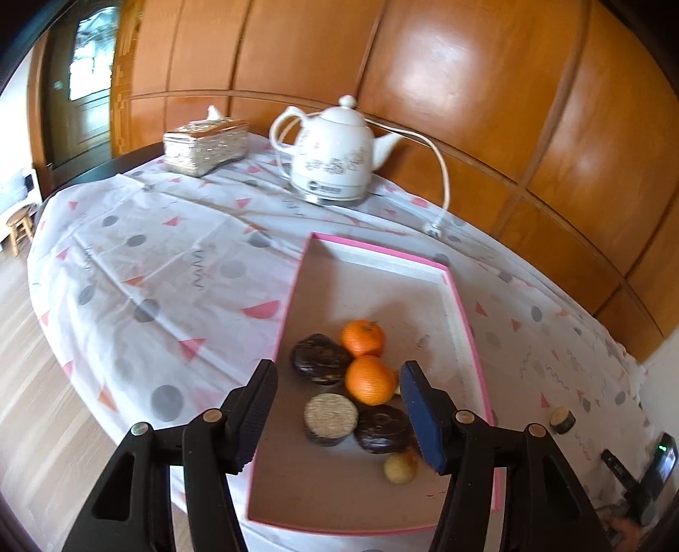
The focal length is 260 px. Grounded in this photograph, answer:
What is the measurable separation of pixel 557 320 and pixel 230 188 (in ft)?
2.162

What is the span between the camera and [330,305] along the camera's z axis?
0.271 meters

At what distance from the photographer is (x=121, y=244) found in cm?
26.2

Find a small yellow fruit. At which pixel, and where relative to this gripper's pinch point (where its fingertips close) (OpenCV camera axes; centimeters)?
(400, 467), offset (4.4, 8.5, 2.0)

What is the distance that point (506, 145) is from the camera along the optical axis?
0.362 meters

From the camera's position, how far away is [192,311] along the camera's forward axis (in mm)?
226

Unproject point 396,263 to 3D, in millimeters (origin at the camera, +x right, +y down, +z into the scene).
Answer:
(76, -42, 329)

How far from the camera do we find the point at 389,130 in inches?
17.90

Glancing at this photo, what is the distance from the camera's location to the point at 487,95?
0.319 meters

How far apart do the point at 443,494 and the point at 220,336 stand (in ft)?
0.775

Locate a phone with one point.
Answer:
[662, 467]

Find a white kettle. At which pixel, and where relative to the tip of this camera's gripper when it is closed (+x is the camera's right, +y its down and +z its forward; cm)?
(335, 157), offset (-0.2, -25.7, 24.8)

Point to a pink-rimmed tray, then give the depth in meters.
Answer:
(459, 315), 0.274 meters

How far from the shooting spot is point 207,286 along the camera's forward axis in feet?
0.830

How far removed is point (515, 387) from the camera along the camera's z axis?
0.256m

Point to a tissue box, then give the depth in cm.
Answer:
(206, 147), 40.9 cm

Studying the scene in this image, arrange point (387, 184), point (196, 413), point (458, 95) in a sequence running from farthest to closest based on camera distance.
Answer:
point (387, 184)
point (458, 95)
point (196, 413)

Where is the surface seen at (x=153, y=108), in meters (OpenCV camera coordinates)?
(-0.732, -0.744, 0.636)

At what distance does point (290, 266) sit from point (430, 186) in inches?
14.44

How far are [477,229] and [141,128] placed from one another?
4.327 ft

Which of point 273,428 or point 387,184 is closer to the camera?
point 273,428

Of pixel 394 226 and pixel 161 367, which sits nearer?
pixel 161 367
